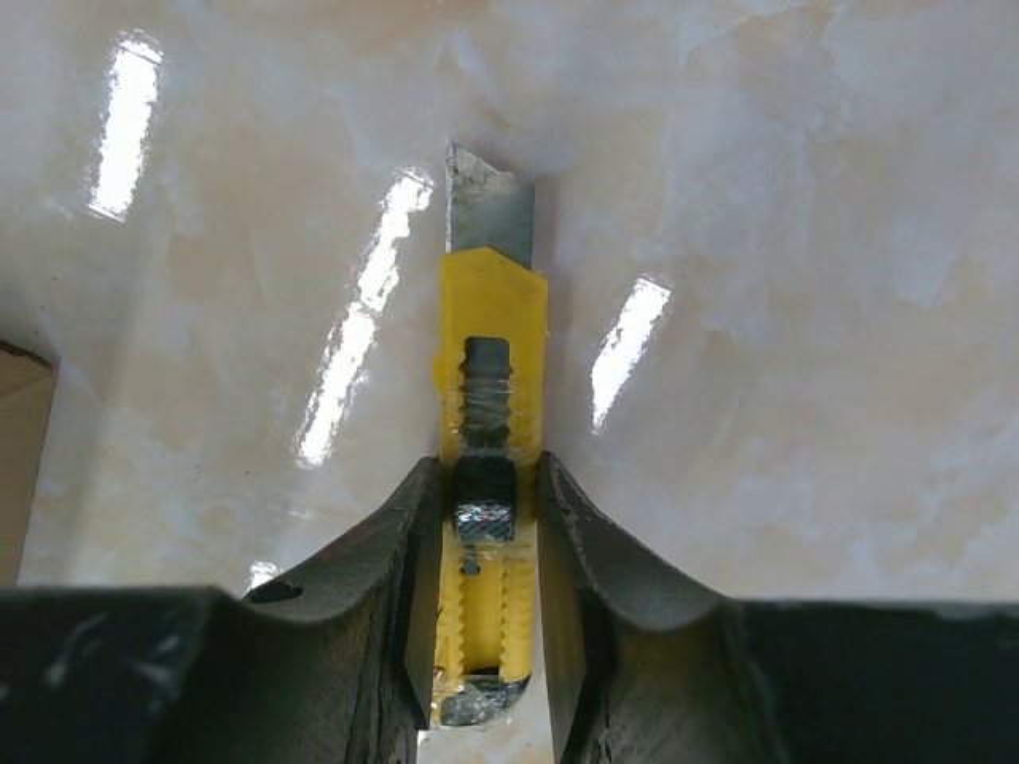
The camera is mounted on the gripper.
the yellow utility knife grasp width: 2.2 centimeters
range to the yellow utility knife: 13.2 centimeters
